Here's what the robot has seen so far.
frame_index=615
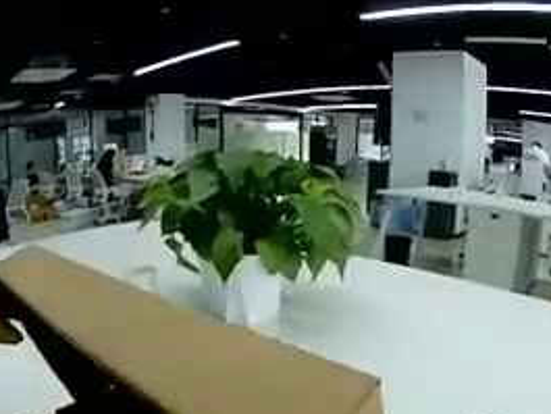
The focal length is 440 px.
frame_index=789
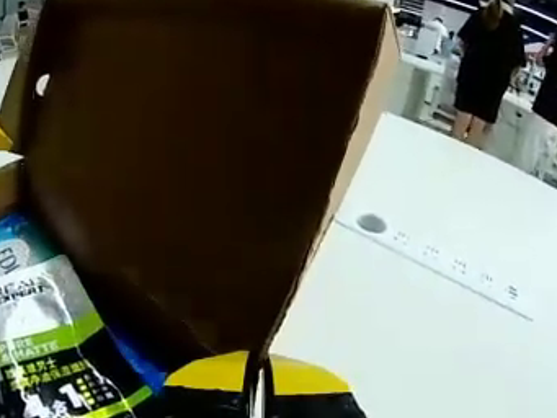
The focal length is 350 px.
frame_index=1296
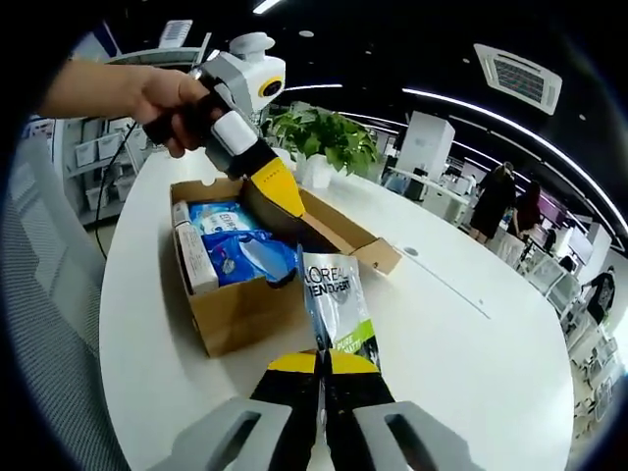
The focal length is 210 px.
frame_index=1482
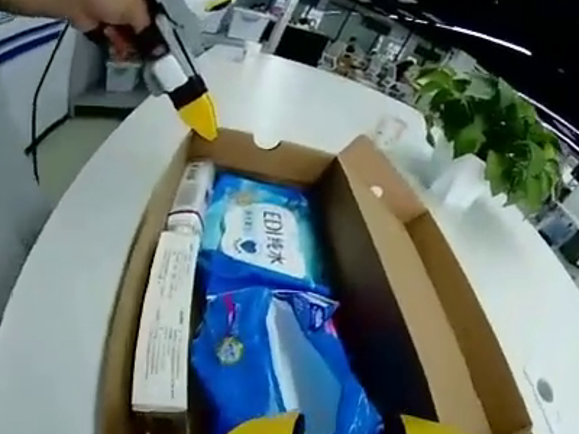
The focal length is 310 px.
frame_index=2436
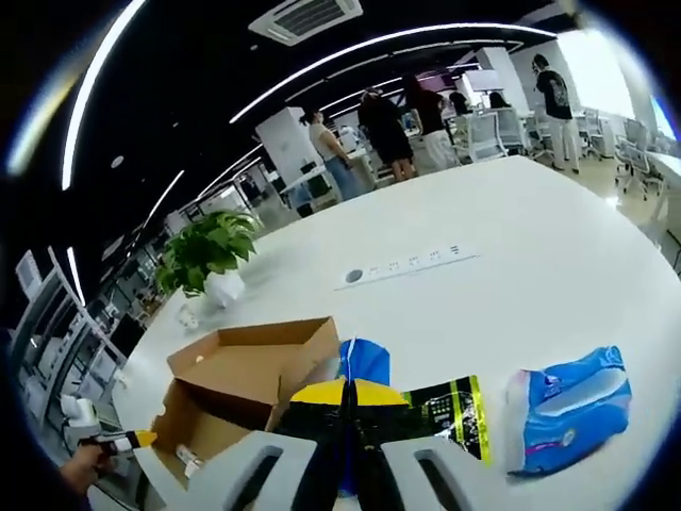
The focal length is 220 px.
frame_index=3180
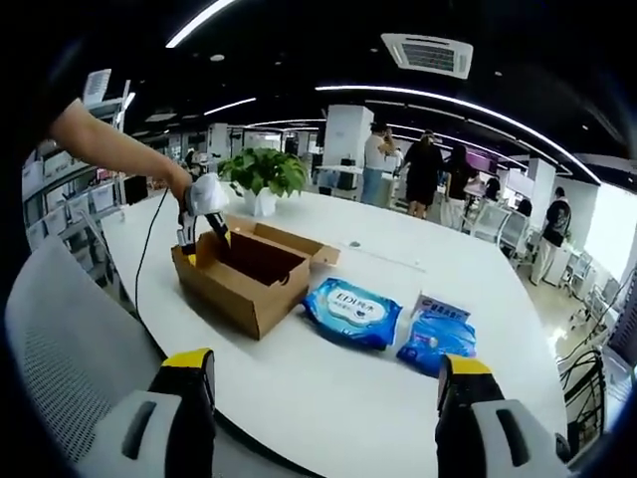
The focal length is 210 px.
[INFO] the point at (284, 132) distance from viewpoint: 532 centimeters.
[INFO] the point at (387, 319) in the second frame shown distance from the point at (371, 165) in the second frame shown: 34 centimeters.
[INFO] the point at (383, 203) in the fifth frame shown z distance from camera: 78 centimeters.
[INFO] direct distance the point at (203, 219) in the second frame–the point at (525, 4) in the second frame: 691 centimeters.
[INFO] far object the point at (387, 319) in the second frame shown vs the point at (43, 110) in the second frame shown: The point at (387, 319) in the second frame shown.
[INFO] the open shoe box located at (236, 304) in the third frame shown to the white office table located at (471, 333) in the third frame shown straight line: 36 centimeters.
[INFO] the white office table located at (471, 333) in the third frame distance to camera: 27 centimeters.
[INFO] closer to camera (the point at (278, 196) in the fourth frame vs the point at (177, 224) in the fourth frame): The point at (177, 224) in the fourth frame.
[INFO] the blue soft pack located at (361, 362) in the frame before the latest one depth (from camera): 12 centimeters.
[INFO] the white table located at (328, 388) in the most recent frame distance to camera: 26 centimeters.
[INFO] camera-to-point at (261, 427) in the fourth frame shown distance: 8 centimeters.
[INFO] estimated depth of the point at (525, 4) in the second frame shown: 410 centimeters.
